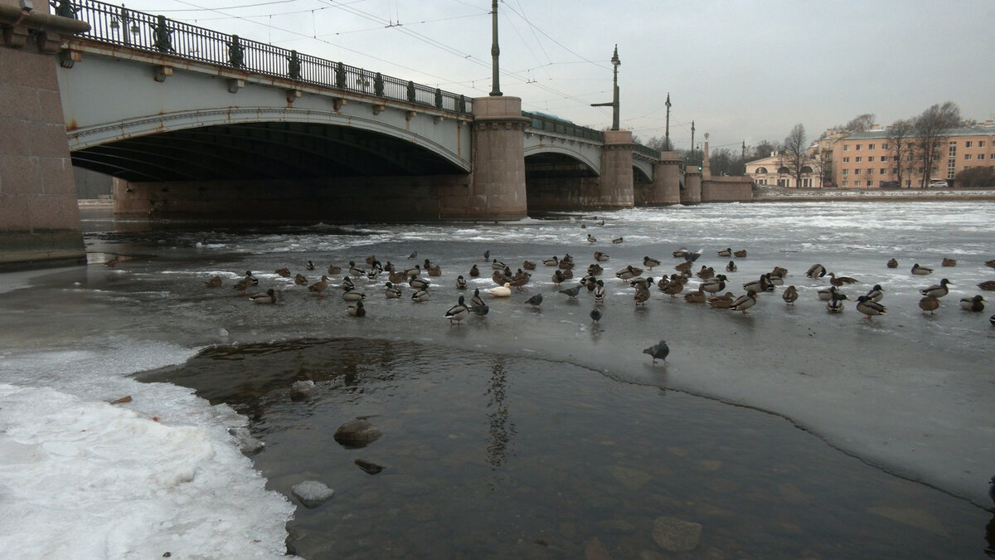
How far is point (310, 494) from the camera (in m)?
3.979
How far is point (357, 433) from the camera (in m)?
4.898
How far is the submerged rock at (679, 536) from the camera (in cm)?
365.0
